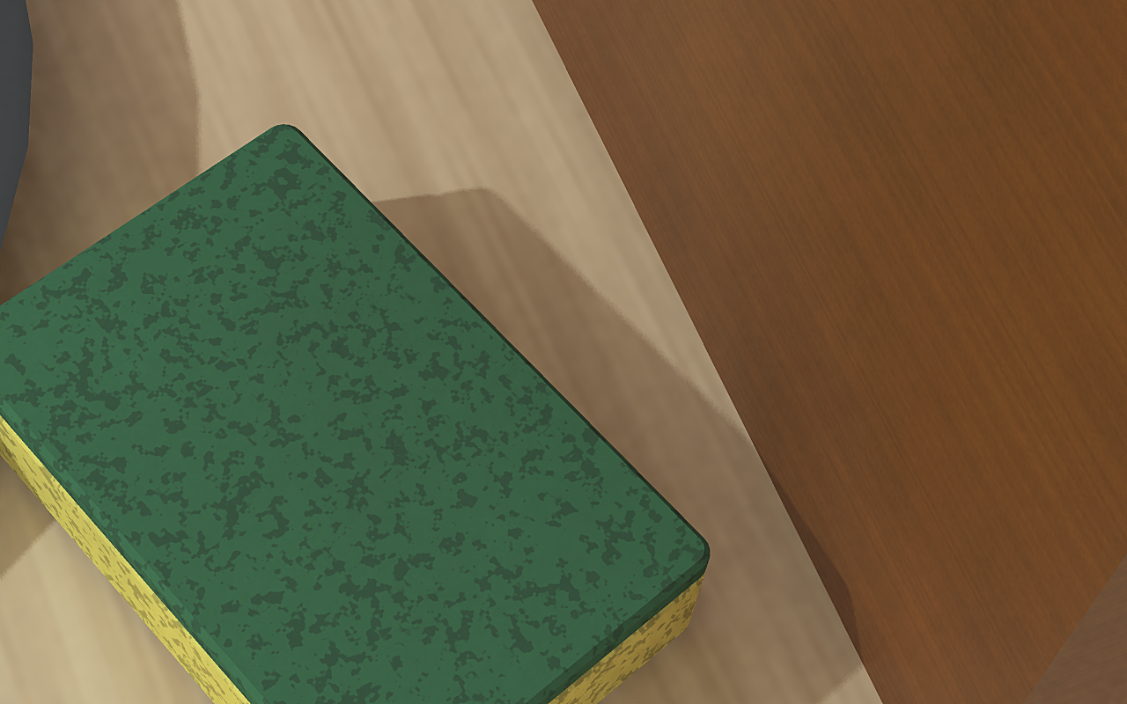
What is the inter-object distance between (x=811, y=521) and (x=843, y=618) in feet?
0.054

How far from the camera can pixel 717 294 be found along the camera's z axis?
37.7 centimetres

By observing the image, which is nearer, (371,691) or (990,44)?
(990,44)

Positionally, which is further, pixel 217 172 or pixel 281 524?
pixel 217 172

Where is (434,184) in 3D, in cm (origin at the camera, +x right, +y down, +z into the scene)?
(-2.3, -3.0, 40.4)

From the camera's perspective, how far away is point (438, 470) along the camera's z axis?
345 mm

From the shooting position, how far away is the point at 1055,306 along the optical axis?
10.39 inches

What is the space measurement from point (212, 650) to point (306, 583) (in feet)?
0.055

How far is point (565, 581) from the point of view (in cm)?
33.7

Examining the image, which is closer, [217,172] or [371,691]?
[371,691]

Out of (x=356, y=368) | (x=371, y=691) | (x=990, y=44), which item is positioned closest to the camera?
(x=990, y=44)

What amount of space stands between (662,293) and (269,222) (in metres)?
0.073

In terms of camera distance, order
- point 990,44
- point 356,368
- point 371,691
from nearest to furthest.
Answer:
point 990,44, point 371,691, point 356,368

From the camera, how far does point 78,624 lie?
358 mm

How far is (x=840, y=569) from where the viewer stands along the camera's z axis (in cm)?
36.1

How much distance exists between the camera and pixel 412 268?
1.188 feet

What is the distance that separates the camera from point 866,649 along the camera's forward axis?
1.183 feet

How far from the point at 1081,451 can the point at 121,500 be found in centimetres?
14.6

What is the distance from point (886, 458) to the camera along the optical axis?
328mm

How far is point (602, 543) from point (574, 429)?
0.020 m

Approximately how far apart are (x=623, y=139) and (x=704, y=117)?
4.4 centimetres

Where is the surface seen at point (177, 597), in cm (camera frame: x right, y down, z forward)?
(-5.6, 3.6, 33.1)

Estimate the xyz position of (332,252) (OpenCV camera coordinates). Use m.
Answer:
(-0.037, -0.016, 0.363)
